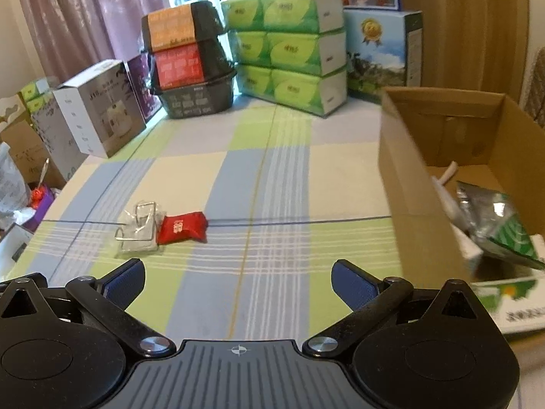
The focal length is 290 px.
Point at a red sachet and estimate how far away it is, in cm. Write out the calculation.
Location: (191, 225)
Endpoints: (160, 229), (207, 226)
Apparent span = √((207 − 160)² + (229 − 226)²) = 47 px
Physical span ≈ 6.6 cm
Depth = focal length × physical span ÷ apparent span = 290 × 6.6 ÷ 47 = 40.7 cm
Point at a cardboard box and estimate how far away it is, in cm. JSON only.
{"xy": [97, 103], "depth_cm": 53.5}
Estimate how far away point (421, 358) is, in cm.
4.6
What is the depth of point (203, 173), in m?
0.483
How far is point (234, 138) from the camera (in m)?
0.550
